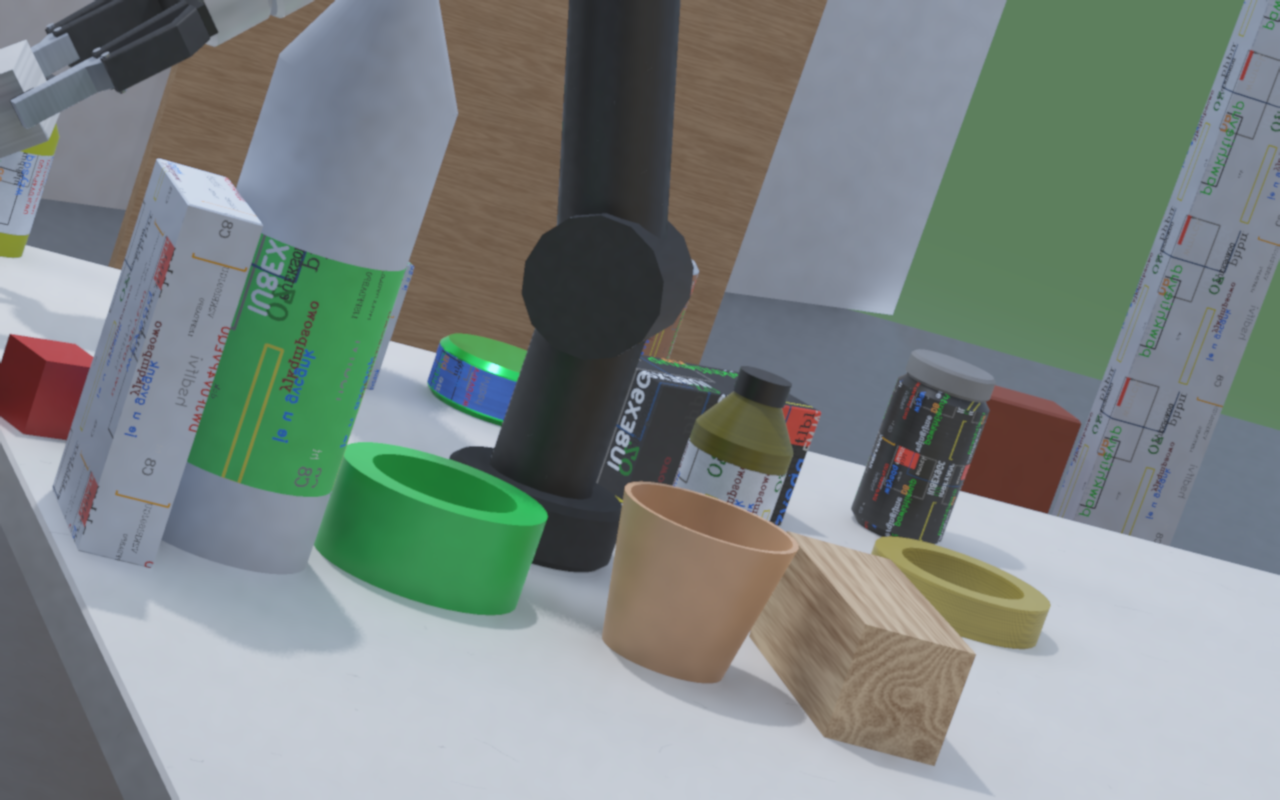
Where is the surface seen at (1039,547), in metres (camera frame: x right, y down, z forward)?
(0.263, 0.097, 2.418)

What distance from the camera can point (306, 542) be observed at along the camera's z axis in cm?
175.5

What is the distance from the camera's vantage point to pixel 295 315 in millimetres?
1705

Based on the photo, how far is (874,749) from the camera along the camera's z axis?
1.801 metres

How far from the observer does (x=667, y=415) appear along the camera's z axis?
212.7 centimetres

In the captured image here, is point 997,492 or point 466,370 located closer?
point 466,370

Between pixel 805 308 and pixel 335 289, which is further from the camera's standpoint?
pixel 805 308

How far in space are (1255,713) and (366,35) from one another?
76.3cm

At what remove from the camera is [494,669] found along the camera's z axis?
171.4cm

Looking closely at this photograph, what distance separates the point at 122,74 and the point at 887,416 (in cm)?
56.7

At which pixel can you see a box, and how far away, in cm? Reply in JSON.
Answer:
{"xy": [155, 362], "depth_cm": 165.5}

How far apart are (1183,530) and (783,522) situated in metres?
3.990

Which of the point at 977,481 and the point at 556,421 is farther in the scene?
the point at 977,481

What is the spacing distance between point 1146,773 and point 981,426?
39.0 cm

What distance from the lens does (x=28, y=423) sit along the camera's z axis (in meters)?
1.833

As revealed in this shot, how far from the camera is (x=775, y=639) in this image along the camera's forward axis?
1894mm

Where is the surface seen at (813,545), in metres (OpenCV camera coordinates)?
(0.090, 0.076, 1.910)

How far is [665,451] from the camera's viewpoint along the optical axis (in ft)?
7.009
